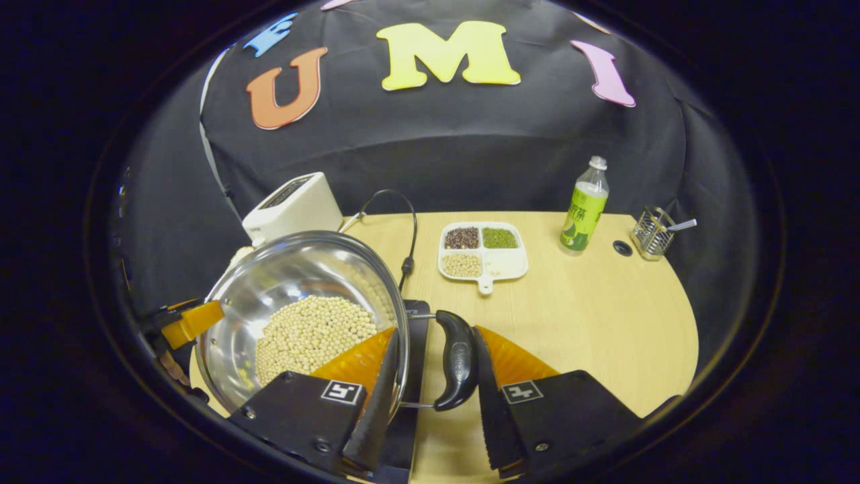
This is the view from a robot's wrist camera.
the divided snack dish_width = 16 cm
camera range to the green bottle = 27 cm
